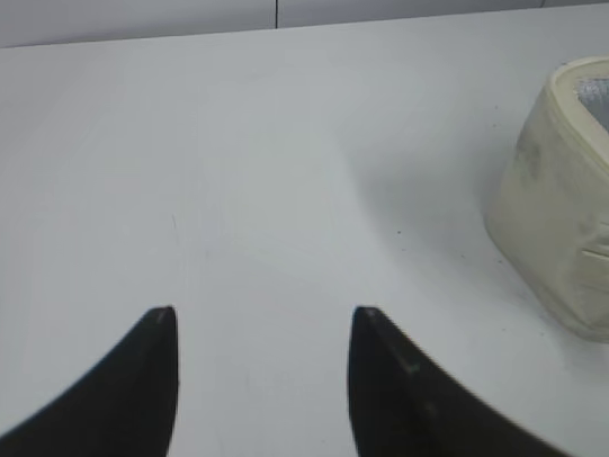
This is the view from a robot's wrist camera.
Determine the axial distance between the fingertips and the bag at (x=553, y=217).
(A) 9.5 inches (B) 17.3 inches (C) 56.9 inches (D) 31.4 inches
A

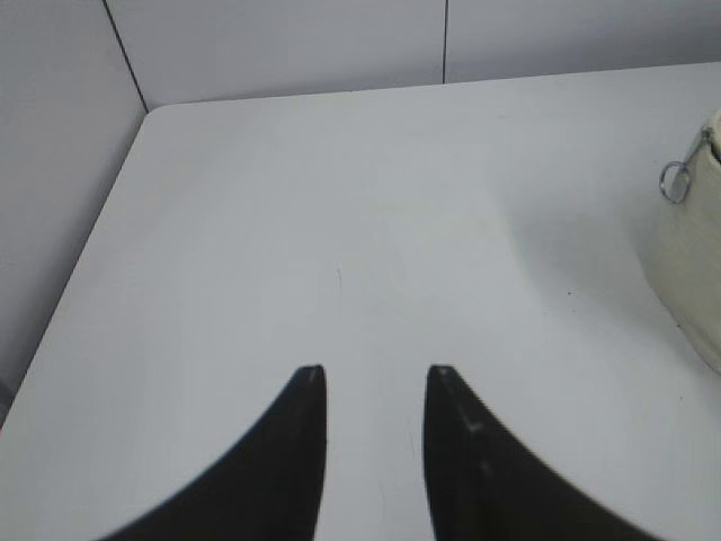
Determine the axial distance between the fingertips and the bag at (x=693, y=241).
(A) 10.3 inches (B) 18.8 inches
A

